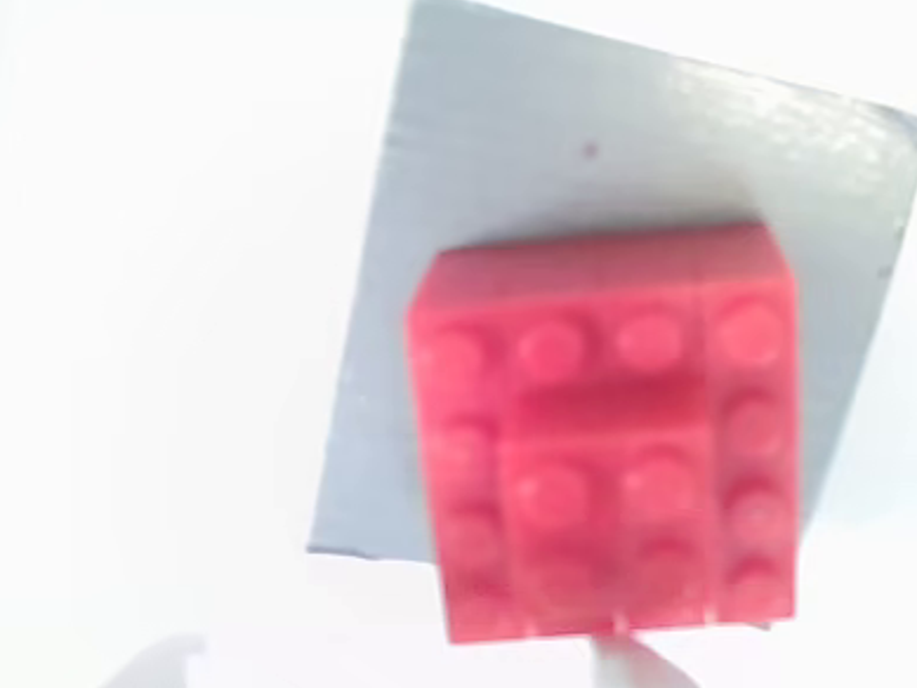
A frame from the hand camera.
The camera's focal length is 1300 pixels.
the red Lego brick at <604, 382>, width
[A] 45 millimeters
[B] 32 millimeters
[B] 32 millimeters
